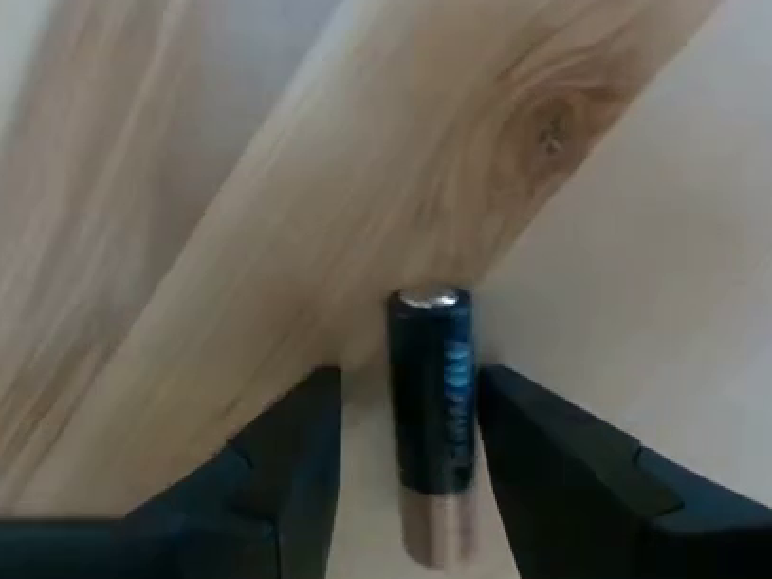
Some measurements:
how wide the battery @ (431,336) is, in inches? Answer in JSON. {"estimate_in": 0.5}
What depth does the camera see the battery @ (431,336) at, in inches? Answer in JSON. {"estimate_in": 3.8}
